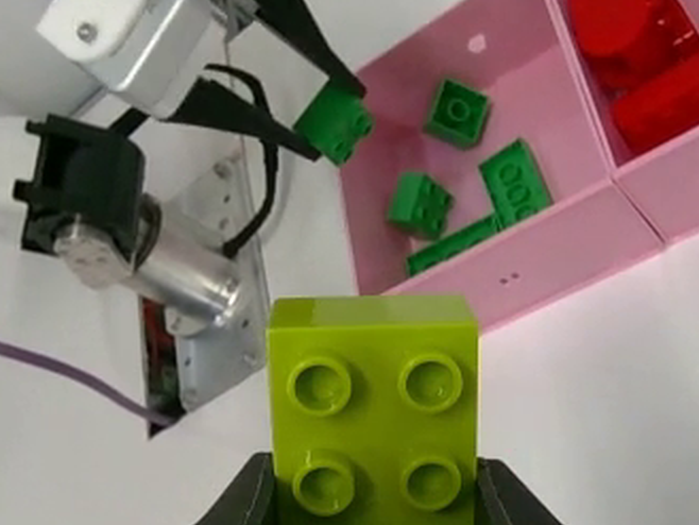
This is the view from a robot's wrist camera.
- Would pushing the green brick at (457, 117) toward the gripper mean moving it rightward in the camera's view?
- No
- With depth measured from the camera, does `depth(the green brick at (457, 117)) < depth(the lime brick at (372, 377))` hold?
- No
- In standard image coordinates, is the x value of the green brick at (457, 117) greater than half the image width?
- Yes
